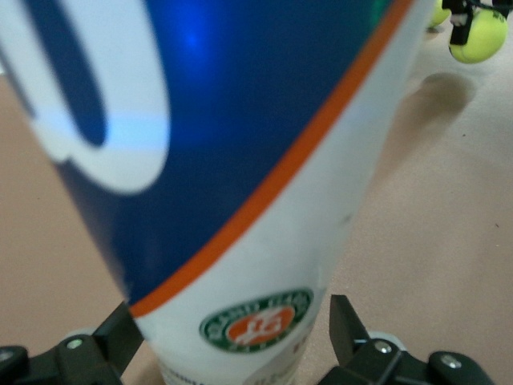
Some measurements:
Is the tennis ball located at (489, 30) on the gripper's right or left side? Right, I think.
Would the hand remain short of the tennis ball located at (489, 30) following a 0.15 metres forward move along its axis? yes
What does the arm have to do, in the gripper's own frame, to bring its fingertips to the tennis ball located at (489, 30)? It's 0.286 metres to the right, 0.242 metres up and 0.228 metres forward in the gripper's frame.
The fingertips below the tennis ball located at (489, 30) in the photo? Yes.
